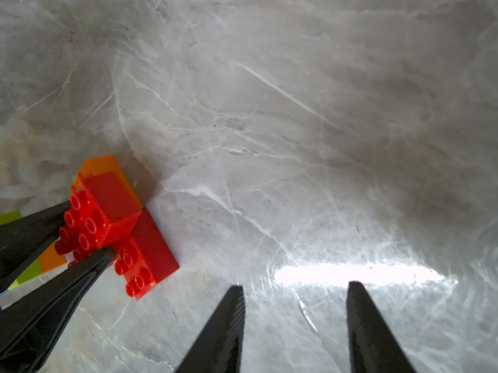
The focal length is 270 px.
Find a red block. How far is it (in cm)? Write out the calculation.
Position in the image: (144, 263)
Edge pixels: (115, 269), (164, 241)
Size in pixels = sqrt((164 - 115)^2 + (269 - 241)^2) = 56 px
Physical size: about 3.8 cm
Depth = focal length * physical size / size in pixels = 270 * 3.8 / 56 = 18.3 cm
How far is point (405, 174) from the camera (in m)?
0.11
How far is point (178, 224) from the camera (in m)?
0.19
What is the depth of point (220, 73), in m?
0.15
